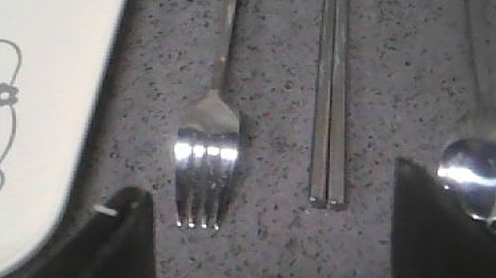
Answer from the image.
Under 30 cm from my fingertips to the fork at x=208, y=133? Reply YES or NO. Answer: YES
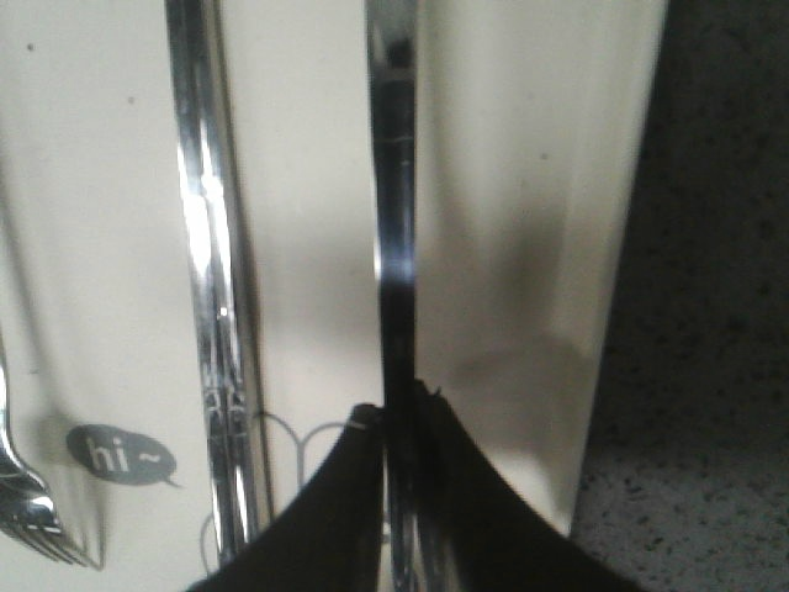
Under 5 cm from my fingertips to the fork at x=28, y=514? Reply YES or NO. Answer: NO
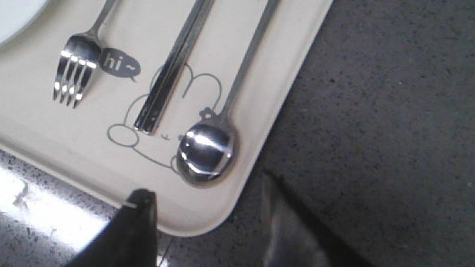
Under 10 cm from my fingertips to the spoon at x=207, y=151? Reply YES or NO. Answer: NO
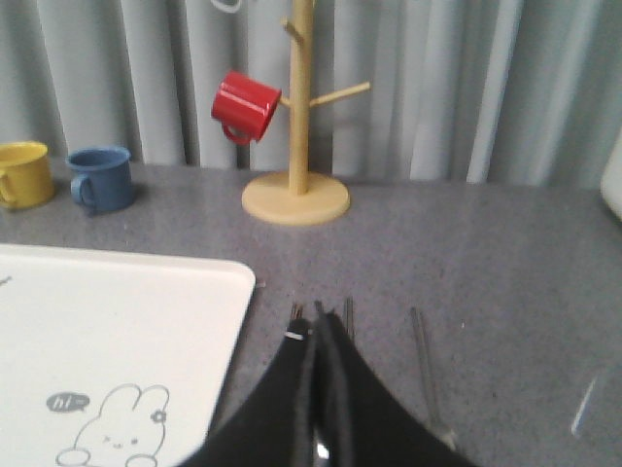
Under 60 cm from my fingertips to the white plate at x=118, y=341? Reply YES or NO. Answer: YES
